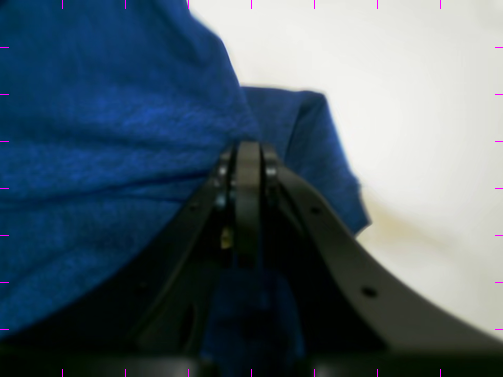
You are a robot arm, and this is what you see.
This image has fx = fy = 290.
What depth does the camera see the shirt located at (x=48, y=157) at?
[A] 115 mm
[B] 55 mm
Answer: A
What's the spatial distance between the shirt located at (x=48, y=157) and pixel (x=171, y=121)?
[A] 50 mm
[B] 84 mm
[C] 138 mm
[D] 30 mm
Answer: A
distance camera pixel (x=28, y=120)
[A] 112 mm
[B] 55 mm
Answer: A
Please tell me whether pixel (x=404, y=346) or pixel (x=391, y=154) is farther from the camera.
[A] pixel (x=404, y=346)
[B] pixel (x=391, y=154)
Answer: B
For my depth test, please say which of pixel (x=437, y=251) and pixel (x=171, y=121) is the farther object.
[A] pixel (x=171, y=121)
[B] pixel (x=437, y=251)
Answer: B
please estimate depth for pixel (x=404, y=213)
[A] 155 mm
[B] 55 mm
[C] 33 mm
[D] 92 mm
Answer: A
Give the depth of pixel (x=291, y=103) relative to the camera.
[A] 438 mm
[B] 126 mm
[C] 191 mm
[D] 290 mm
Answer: B
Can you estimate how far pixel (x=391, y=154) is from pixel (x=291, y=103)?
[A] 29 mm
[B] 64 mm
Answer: B
